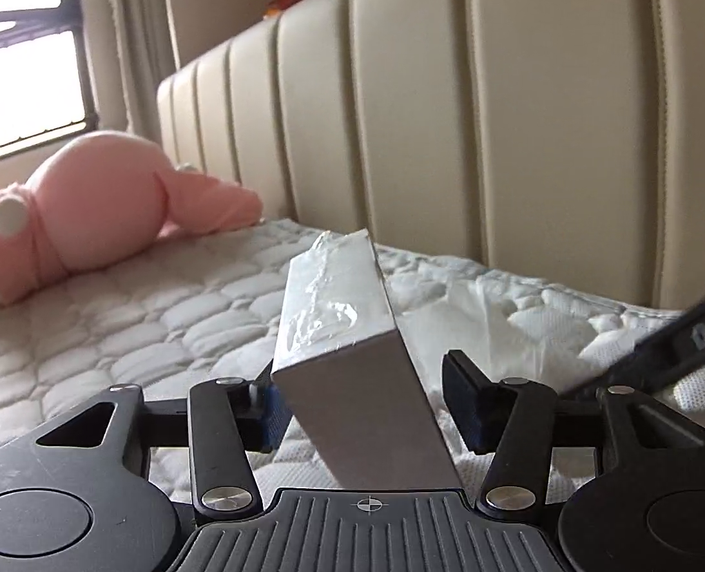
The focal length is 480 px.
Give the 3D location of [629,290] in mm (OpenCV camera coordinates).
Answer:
(228, 8, 352)

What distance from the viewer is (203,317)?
44.3cm

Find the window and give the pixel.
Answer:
(13, 9)

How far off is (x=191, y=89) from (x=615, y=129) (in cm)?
91.0

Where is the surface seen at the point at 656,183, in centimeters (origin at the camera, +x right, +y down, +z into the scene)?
(23.0, -7.3, 30.6)

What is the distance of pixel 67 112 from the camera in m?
1.736

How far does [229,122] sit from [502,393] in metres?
0.845

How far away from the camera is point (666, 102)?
0.278 metres

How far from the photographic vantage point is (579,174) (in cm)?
35.7

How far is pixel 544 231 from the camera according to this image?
405 millimetres

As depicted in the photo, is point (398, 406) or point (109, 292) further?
point (109, 292)

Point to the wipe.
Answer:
[470, 325]

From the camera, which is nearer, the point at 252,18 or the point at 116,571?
the point at 116,571

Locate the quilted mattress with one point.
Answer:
[109,320]

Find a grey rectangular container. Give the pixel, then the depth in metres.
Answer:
[348, 365], 0.102 metres

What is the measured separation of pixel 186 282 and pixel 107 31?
1.745m

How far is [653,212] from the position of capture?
316 millimetres

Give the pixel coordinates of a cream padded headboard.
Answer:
[496, 107]

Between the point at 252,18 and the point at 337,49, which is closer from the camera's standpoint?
the point at 337,49

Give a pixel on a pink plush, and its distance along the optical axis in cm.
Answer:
[96,217], 59.9 cm

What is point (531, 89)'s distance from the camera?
1.201 ft

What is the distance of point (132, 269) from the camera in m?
0.619

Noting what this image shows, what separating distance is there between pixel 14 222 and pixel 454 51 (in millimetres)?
564
